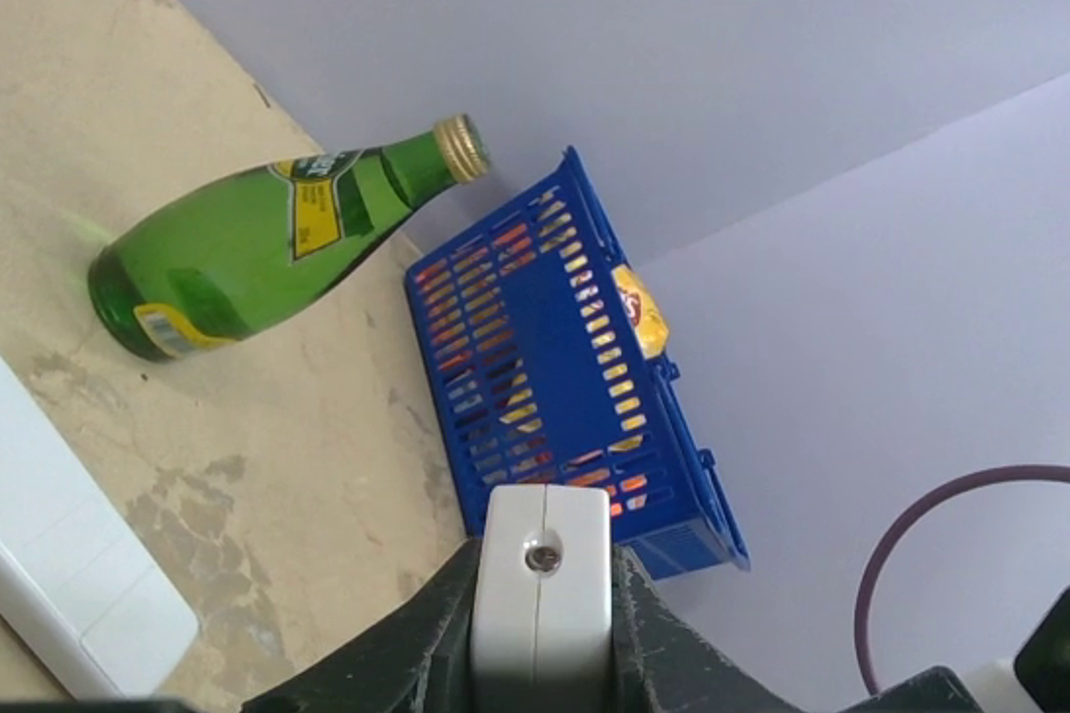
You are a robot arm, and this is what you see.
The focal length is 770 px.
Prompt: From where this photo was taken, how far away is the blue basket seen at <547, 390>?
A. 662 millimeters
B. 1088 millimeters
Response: A

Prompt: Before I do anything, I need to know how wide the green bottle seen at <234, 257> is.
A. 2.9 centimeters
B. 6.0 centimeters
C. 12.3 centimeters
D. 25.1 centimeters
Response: B

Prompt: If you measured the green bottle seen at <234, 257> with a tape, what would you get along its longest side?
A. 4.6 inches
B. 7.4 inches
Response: B

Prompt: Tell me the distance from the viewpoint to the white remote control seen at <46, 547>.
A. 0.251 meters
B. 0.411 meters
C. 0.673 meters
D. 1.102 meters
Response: A

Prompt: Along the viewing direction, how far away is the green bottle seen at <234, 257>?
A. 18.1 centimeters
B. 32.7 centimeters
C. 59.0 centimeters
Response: B

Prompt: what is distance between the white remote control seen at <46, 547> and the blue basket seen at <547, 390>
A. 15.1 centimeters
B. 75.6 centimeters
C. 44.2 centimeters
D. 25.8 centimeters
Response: C

